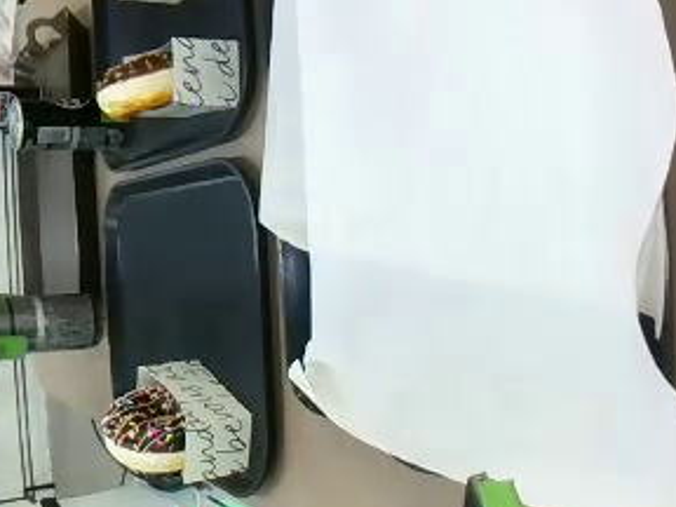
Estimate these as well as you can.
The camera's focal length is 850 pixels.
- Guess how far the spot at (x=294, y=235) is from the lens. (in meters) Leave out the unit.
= 0.529
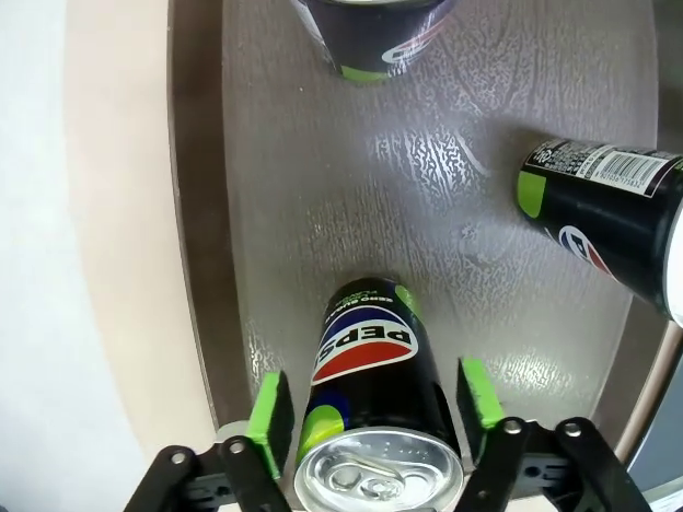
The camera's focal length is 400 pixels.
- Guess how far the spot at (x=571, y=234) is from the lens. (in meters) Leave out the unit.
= 0.138
